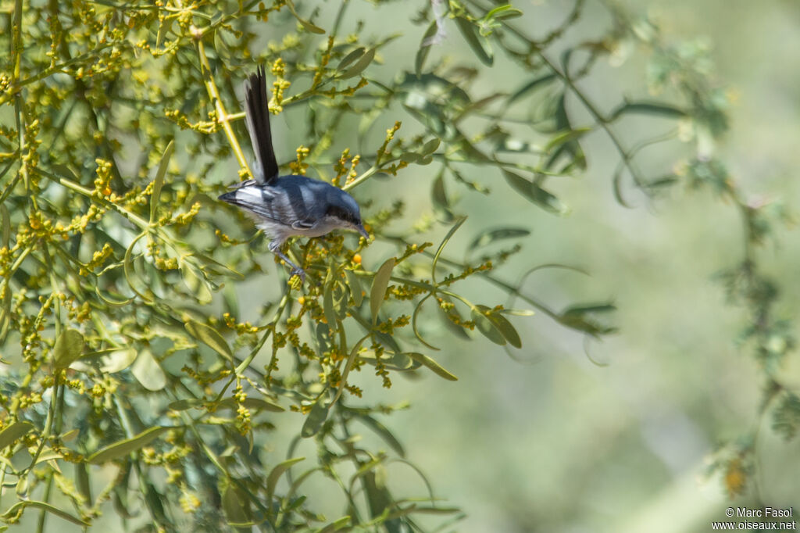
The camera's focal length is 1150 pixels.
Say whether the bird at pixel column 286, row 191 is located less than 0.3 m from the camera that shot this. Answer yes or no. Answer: no
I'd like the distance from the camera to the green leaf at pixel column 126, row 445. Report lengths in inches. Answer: 19.0 in
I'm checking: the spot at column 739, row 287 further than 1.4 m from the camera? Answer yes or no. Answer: no
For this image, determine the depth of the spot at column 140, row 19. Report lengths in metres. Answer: 0.520 m
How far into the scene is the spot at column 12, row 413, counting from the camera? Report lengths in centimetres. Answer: 49.8 cm
